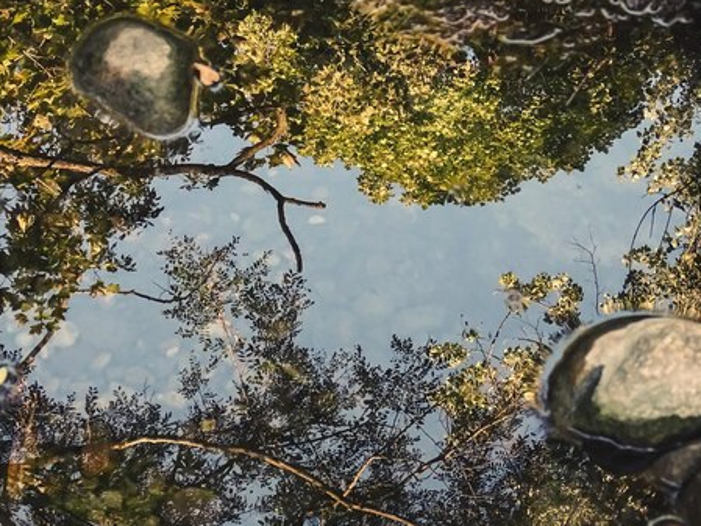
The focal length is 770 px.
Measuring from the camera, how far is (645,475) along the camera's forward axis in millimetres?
2575

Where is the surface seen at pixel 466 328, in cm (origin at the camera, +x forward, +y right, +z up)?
(299, 45, -25)

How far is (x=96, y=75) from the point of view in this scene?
10.1ft

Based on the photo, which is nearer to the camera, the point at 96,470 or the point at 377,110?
the point at 96,470

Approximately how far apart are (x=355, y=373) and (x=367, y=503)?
0.47 metres

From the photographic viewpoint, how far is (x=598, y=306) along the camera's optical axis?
2.89m

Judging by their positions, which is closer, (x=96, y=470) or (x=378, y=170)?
(x=96, y=470)

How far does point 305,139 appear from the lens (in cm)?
324

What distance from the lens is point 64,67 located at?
311cm

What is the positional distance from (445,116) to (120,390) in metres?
1.71

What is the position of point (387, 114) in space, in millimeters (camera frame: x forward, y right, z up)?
(3279, 162, 641)

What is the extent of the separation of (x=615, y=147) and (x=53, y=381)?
7.93 ft

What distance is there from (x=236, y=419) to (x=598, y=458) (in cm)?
129

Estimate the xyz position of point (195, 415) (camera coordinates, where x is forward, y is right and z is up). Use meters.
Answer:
(2.86, -0.57, -0.56)

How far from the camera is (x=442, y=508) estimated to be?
2777mm

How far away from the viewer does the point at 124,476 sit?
273 cm

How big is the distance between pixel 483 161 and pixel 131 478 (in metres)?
1.87

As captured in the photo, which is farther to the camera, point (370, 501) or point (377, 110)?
point (377, 110)

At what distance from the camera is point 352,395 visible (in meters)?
2.94

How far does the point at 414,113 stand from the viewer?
129 inches

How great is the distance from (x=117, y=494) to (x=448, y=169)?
1.81 m
